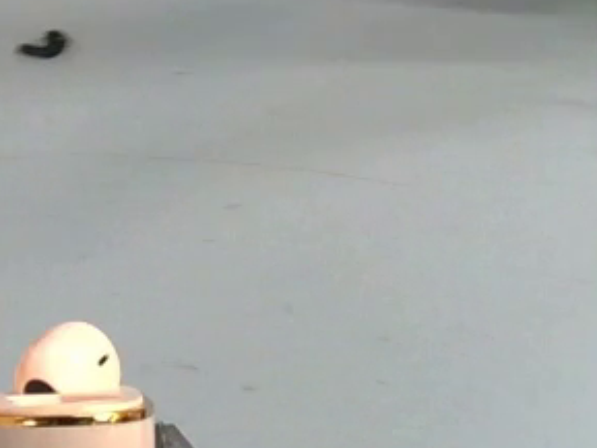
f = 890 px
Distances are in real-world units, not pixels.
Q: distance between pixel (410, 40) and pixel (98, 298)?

24.7 cm

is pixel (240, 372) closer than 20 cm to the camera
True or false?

false

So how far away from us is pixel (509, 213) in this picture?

48.6 cm

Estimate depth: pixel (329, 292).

45.0 cm

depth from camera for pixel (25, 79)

53.2 cm

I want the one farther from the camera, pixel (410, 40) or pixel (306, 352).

pixel (410, 40)

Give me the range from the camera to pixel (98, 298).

43.9 cm

